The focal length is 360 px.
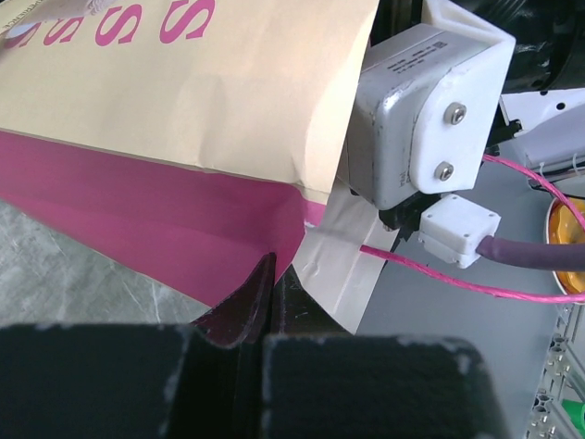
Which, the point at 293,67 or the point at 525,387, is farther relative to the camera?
the point at 525,387

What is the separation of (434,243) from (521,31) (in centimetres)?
9.6

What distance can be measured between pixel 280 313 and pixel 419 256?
17.96 inches

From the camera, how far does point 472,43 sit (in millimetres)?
97

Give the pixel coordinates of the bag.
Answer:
[182,118]

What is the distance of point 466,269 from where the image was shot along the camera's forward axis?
552 mm

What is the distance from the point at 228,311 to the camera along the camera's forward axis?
8.9 cm

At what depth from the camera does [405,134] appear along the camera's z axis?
95 millimetres

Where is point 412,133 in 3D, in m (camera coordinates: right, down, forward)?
(0.032, -0.023, 0.095)

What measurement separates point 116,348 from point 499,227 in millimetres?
702

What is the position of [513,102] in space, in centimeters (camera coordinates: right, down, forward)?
(24.6, -13.0, 40.0)

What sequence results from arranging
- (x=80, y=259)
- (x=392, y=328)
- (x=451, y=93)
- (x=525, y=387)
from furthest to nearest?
1. (x=525, y=387)
2. (x=392, y=328)
3. (x=80, y=259)
4. (x=451, y=93)

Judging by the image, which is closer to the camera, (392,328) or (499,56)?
(499,56)

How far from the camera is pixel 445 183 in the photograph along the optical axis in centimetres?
11.2

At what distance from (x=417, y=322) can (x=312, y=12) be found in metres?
0.456

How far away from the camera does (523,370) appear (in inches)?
23.55

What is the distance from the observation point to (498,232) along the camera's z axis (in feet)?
2.038

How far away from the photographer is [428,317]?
0.494 metres
